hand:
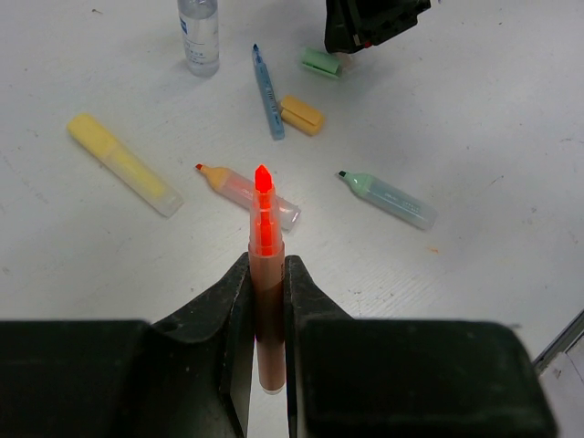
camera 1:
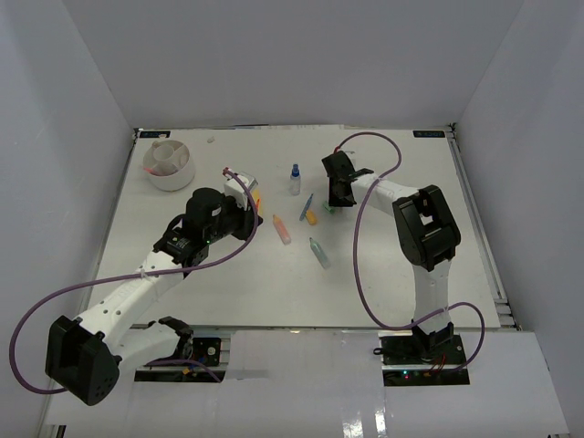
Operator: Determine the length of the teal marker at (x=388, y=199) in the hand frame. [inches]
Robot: Approximately 4 inches.
